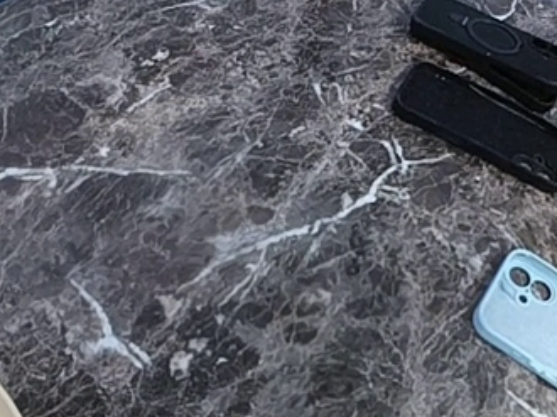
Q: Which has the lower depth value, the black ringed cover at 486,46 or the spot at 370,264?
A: spot at 370,264
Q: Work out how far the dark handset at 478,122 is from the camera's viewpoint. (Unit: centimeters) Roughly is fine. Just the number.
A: 45
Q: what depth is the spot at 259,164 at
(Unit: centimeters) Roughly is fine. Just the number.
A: 39
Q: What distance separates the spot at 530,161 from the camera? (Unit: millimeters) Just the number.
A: 433
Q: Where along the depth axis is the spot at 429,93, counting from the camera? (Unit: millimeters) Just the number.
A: 460
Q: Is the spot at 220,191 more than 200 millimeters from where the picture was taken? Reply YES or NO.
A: YES.
